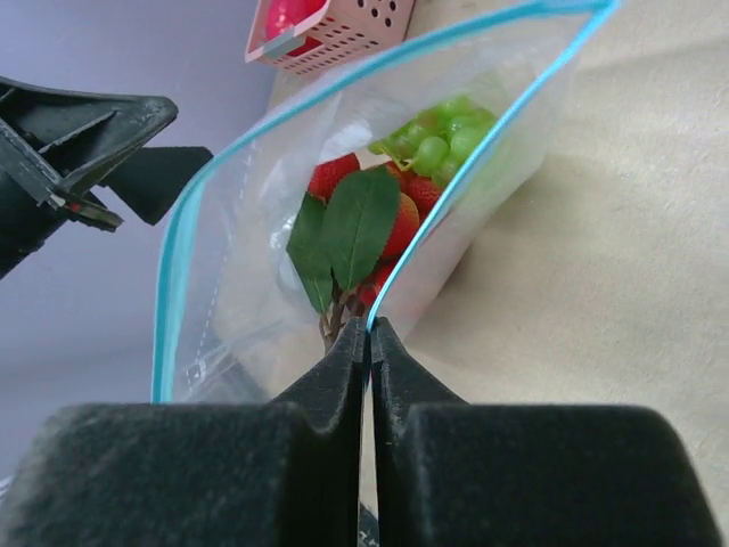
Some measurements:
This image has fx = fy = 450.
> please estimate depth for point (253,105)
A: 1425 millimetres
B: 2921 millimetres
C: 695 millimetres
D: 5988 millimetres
C
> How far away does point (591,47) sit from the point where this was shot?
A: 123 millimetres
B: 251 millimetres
B
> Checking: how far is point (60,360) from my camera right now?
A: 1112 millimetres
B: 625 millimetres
B
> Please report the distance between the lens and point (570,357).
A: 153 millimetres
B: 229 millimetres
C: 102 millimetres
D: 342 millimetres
B
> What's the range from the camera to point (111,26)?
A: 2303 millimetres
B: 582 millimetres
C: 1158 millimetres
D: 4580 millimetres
B
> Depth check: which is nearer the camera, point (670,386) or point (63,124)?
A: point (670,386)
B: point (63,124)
A
